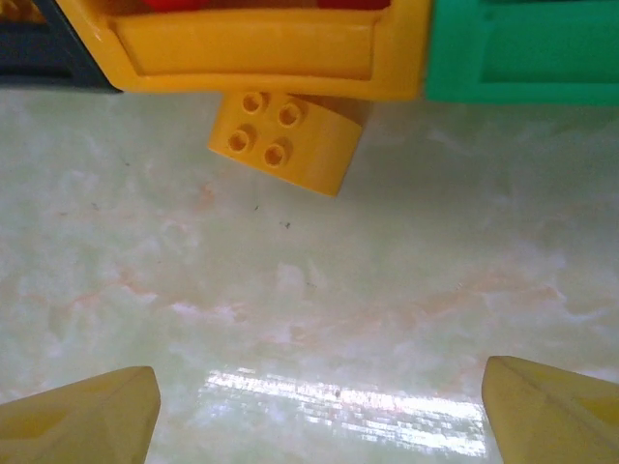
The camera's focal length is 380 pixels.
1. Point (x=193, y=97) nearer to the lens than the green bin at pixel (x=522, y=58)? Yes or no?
no
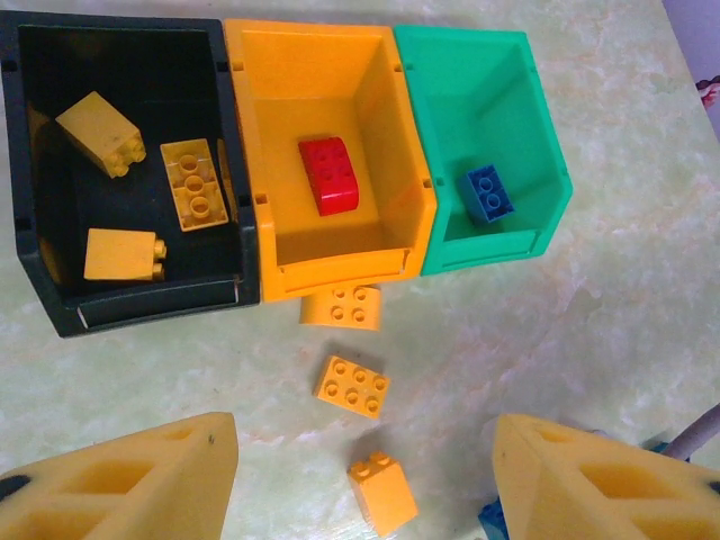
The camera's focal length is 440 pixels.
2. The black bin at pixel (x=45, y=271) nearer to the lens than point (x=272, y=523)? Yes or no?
yes
